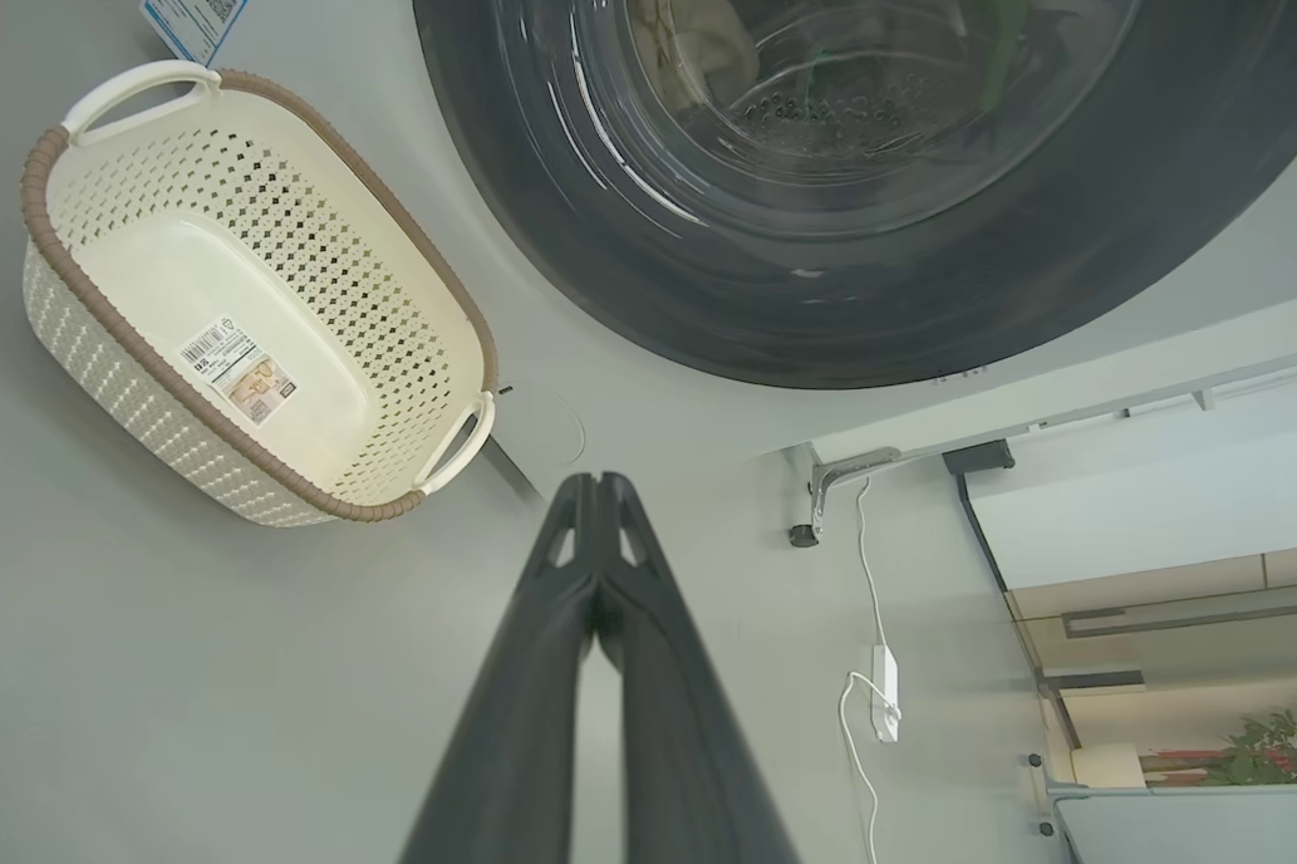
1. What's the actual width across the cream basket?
Approximately 0.297 m
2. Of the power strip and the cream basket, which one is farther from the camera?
The power strip
